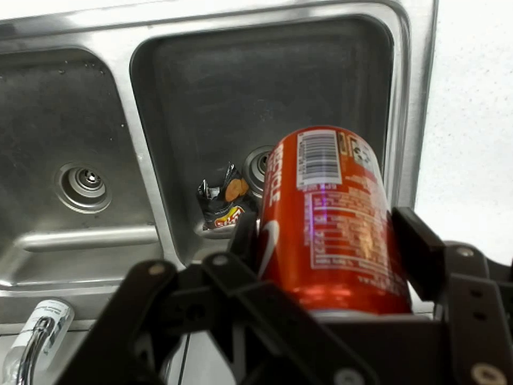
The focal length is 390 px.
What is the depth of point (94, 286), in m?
0.746
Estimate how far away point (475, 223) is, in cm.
64.9
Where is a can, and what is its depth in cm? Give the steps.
Location: (323, 214)
Edge pixels: (260, 221), (390, 219)
Size in the image = √((390 − 260)² + (221 − 219)²) = 130 px
Real size ≈ 4.9 cm
Distance = focal length × real size / size in the image = 390 × 4.9 / 130 = 14.7 cm
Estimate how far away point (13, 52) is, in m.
0.523
